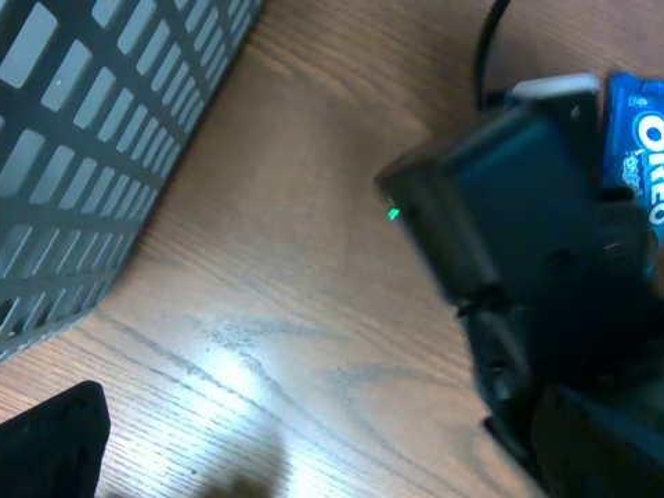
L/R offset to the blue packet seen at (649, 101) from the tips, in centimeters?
Should be 26.7cm to the right.
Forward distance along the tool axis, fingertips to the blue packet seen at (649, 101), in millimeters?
The blue packet seen at (649, 101): 305mm.
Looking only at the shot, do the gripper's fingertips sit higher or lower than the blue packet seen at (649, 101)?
In the shot, the gripper's fingertips appear lower than the blue packet seen at (649, 101).
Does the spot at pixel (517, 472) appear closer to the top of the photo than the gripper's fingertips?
No.
